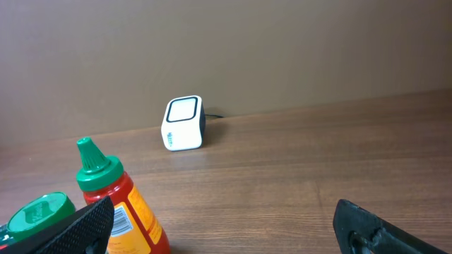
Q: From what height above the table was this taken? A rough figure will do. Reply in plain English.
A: The camera is 26cm above the table.
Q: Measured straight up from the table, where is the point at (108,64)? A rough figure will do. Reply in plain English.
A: The point at (108,64) is 20cm above the table.
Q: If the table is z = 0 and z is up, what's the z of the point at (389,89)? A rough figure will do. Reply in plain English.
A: The point at (389,89) is 2cm above the table.
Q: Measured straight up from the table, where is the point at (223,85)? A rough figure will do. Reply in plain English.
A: Relative to the table, the height of the point at (223,85) is 9cm.
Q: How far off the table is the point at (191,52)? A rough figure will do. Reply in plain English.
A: Relative to the table, the height of the point at (191,52) is 19cm.
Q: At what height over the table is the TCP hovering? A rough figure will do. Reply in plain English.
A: The tool tip's height over the table is 19cm.
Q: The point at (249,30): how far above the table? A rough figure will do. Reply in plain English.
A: The point at (249,30) is 21cm above the table.
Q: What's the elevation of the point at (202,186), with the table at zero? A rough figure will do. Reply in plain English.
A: Relative to the table, the height of the point at (202,186) is 0cm.
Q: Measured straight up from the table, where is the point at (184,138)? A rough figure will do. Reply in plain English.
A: Relative to the table, the height of the point at (184,138) is 3cm.
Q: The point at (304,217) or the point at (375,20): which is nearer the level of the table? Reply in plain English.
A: Of the point at (304,217) and the point at (375,20), the point at (304,217) is lower.
